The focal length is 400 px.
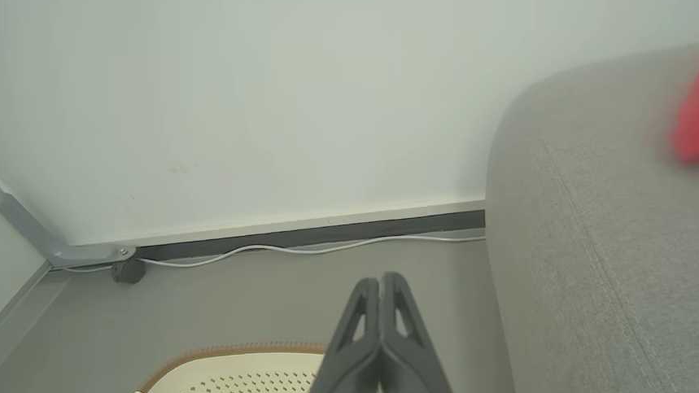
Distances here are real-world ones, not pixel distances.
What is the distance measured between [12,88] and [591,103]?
90.3cm

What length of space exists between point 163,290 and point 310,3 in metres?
0.644

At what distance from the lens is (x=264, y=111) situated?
720 millimetres

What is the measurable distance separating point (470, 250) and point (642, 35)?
423mm

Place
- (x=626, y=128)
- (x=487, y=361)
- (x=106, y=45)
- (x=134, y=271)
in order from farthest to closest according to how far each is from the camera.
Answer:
(x=134, y=271)
(x=106, y=45)
(x=487, y=361)
(x=626, y=128)

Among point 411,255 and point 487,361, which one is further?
point 411,255

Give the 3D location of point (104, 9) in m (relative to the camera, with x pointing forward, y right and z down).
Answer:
(0.653, -0.365, -0.277)

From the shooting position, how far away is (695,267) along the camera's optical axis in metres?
0.197

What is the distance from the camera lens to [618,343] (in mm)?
198

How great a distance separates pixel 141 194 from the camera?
0.867 meters

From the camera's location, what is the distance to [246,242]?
899 mm

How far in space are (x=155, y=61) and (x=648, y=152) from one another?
0.693 meters

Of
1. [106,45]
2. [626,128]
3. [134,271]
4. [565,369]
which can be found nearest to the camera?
[565,369]

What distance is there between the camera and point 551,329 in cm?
25.9

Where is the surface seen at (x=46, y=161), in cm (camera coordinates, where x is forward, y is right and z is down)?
(83.9, -60.3, -6.8)

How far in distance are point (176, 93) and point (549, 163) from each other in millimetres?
614

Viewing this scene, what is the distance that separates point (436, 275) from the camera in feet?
2.363

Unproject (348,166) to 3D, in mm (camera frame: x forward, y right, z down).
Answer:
(763, -1, -55)

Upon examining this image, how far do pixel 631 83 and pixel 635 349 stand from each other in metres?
0.273

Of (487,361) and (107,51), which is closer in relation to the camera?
(487,361)

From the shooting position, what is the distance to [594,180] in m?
0.286

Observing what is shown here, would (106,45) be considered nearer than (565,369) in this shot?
No

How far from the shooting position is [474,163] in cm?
72.7
